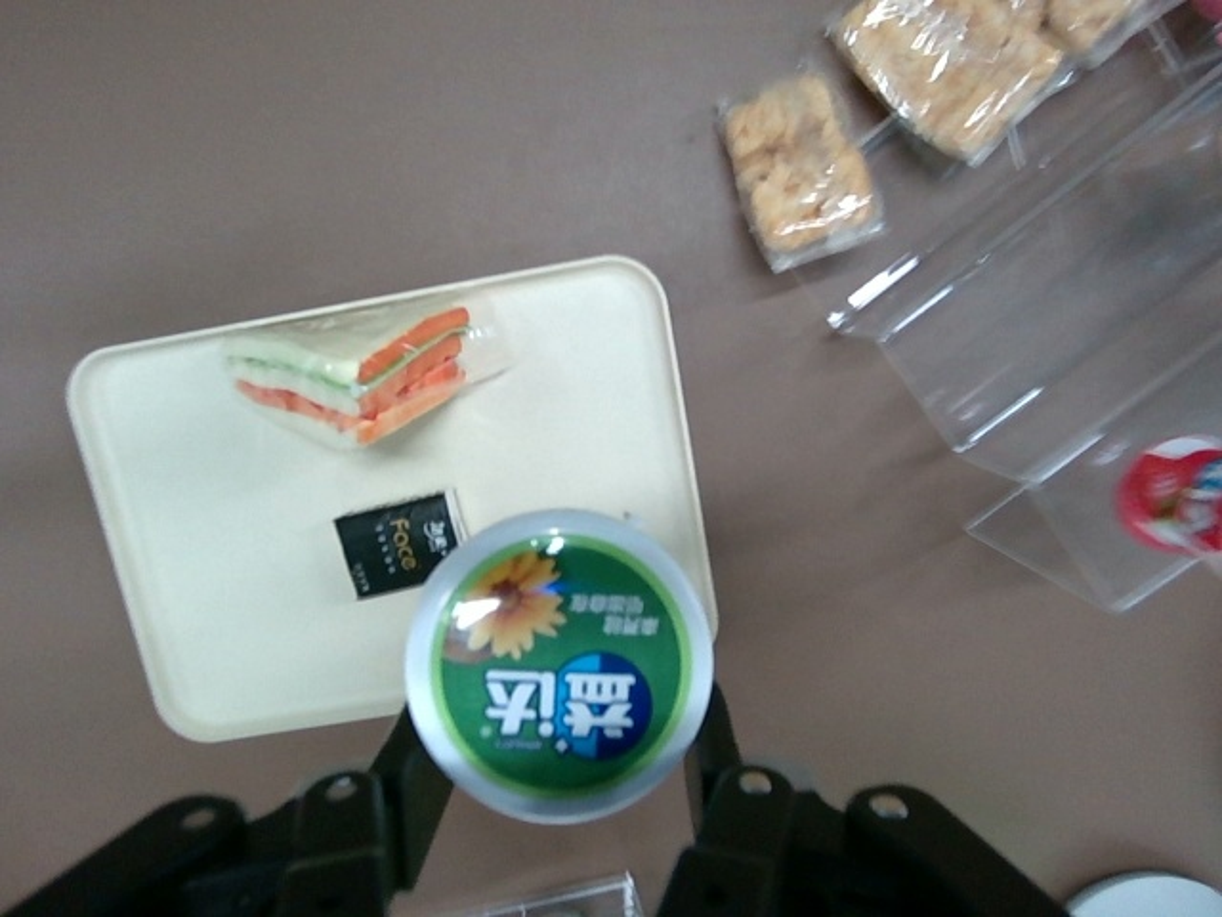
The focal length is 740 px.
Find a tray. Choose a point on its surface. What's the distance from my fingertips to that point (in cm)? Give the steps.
Where the fingertips would meet: pixel (573, 712), depth ≈ 15.5 cm
Tray: pixel (218, 501), depth ≈ 47.6 cm
Ahead = object depth − fingertip depth = 47.6 − 15.5 = 32.1 cm
Right of the fingertips ≈ -25.1 cm
Down from the fingertips ≈ -2.6 cm
Distance = √(ahead² + right² + down²) = √(32.1² + (-25.1)² + (-2.6)²) = 40.8 cm
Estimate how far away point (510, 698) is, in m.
0.128
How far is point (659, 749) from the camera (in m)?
0.128
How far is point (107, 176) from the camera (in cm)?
44.6
